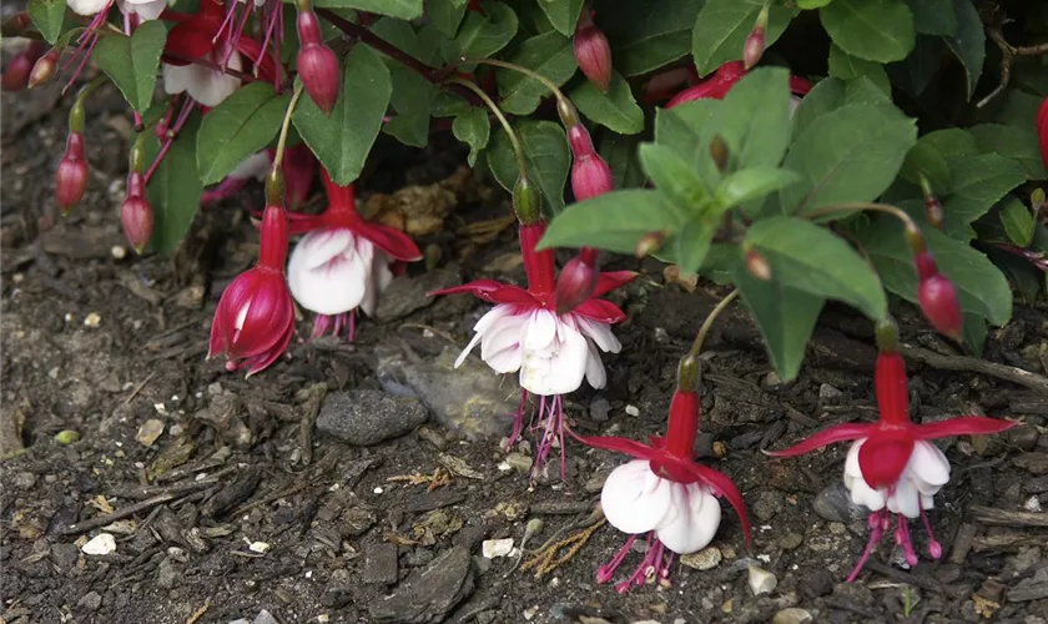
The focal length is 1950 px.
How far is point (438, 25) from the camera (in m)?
0.57
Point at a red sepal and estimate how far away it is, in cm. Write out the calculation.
Pixel: (826, 438)
Edge pixels: (766, 453), (875, 424)
Apparent size = sqrt((875 - 766)^2 + (453 - 424)^2) = 113 px
Actual size ≈ 2.8 cm
Depth = focal length * actual size / apparent size = 1950 * 2.8 / 113 = 48.3 cm
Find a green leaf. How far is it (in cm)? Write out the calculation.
Pixel: (950, 262)
Edge pixels: (857, 235), (1011, 300)
Apparent size = sqrt((1011 - 857)^2 + (300 - 235)^2) = 167 px
Actual size ≈ 4.3 cm
Depth = focal length * actual size / apparent size = 1950 * 4.3 / 167 = 50.2 cm
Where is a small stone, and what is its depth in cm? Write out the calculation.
Pixel: (369, 416)
Edge pixels: (317, 417), (428, 414)
Apparent size = sqrt((428 - 317)^2 + (417 - 414)^2) = 111 px
Actual size ≈ 3.4 cm
Depth = focal length * actual size / apparent size = 1950 * 3.4 / 111 = 59.7 cm
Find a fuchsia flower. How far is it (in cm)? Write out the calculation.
Pixel: (896, 454)
Edge pixels: (893, 325), (906, 559)
Apparent size = sqrt((906 - 893)^2 + (559 - 325)^2) = 234 px
Actual size ≈ 5.8 cm
Depth = focal length * actual size / apparent size = 1950 * 5.8 / 234 = 48.3 cm
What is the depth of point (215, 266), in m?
0.68
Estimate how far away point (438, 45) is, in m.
0.59
